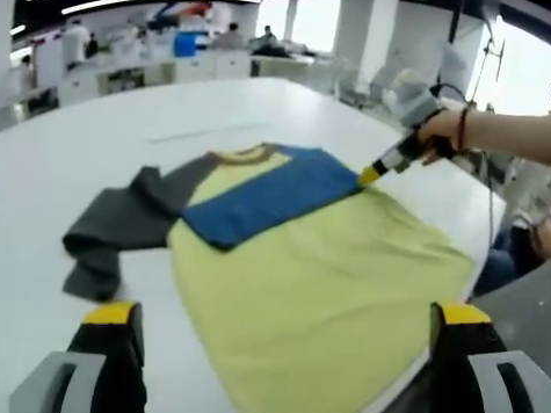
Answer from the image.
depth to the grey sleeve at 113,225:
10.8 in
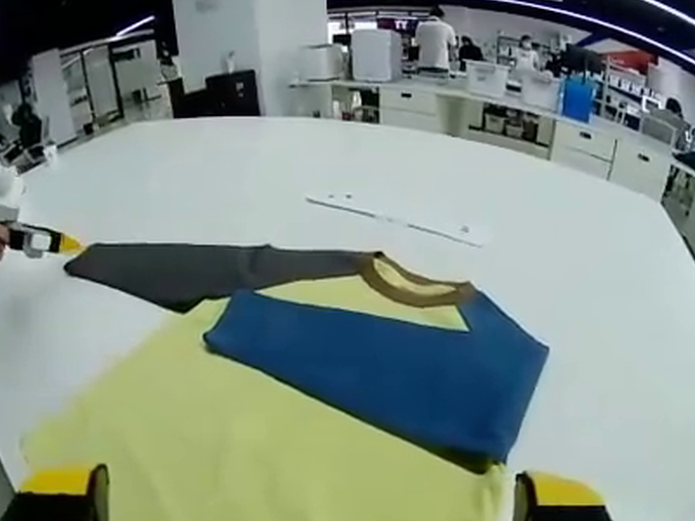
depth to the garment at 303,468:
8.8 in
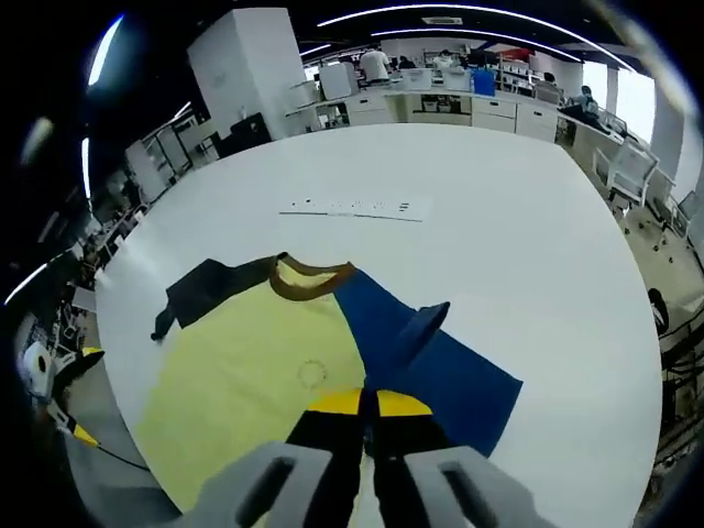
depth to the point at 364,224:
14.3 in
